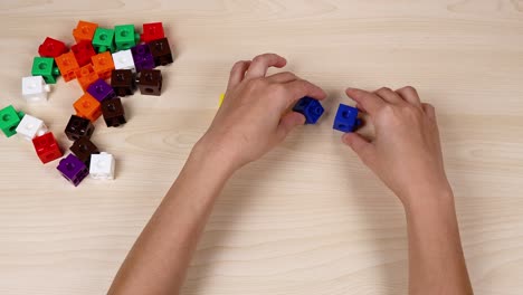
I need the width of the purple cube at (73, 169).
About 2.1cm, judging by the image.
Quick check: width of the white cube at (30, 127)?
My estimate is 2.3cm.
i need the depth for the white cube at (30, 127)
That's 72.8cm.
